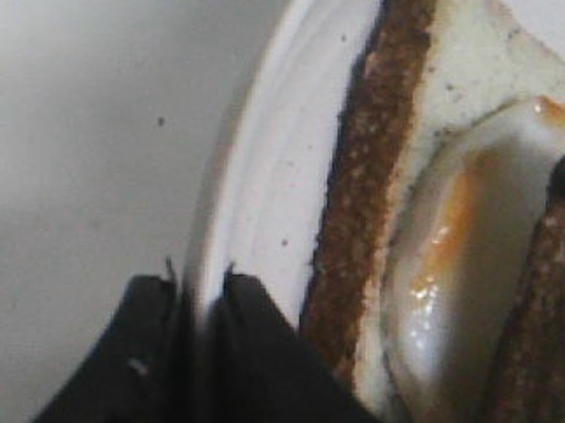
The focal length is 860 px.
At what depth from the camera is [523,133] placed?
16.3 cm

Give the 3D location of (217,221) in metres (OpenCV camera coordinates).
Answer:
(-0.009, 0.001, 0.116)

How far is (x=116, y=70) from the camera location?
0.820 ft

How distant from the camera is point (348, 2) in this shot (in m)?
0.161

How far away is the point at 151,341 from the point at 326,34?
0.080 m

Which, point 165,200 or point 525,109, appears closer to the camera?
point 525,109

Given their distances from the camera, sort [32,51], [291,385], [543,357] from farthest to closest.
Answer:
[32,51] > [543,357] > [291,385]

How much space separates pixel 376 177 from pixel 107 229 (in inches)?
3.99

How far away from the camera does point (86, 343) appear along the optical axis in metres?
0.223

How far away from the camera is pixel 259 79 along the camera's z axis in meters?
0.120

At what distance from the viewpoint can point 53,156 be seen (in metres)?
0.229

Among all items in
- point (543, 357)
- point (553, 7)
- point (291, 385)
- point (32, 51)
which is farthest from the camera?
point (32, 51)

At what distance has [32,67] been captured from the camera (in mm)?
231

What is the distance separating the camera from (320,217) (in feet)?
0.545

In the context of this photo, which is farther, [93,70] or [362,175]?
[93,70]

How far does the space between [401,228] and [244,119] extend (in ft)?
0.167

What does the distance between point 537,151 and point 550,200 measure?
0.042 feet

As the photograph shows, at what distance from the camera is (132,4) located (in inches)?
10.21

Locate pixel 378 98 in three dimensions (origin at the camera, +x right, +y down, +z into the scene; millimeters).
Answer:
(18, -21, 164)

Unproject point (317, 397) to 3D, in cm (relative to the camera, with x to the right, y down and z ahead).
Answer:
(0.3, 1.9, 9.0)

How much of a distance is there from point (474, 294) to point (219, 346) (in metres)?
0.065

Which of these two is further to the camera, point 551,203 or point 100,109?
point 100,109

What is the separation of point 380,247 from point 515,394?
32mm
